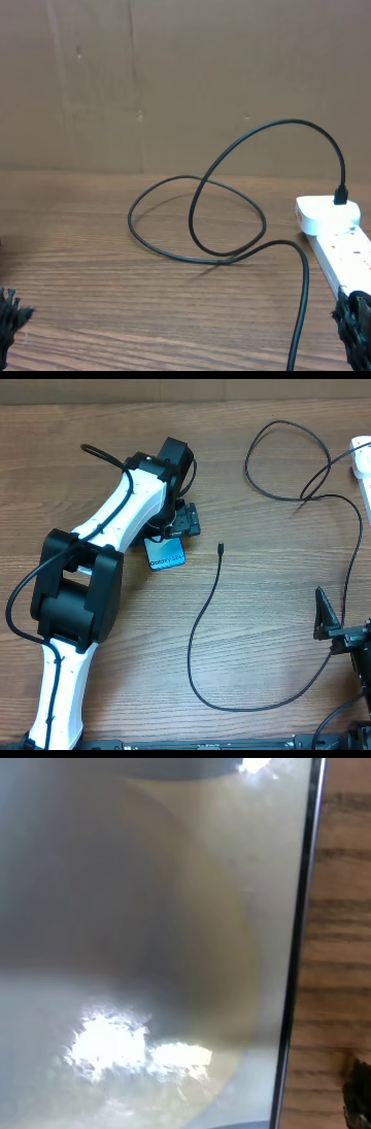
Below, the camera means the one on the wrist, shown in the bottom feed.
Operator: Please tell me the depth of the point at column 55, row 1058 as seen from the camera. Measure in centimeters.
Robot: 8.8
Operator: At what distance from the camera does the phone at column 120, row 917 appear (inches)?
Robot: 3.1
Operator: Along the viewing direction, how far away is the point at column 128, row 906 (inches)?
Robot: 3.1
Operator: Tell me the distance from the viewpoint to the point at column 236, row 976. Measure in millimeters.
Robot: 87
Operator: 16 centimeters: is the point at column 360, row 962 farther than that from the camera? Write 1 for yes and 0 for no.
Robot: 0
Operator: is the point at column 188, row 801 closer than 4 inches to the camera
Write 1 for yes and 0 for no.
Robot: 1
